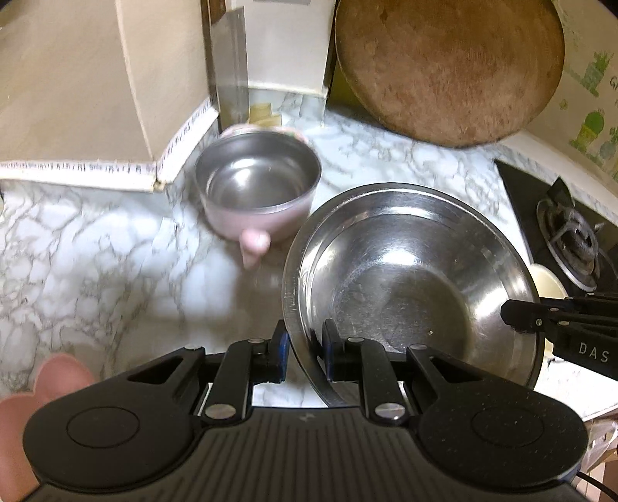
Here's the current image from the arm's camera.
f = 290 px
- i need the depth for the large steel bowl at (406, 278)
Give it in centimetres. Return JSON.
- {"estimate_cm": 21.2}
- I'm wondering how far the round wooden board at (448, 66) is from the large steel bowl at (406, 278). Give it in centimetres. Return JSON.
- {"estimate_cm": 34.3}
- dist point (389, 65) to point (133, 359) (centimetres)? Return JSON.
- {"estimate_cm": 48.3}
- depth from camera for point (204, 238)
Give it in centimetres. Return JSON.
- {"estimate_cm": 30.5}
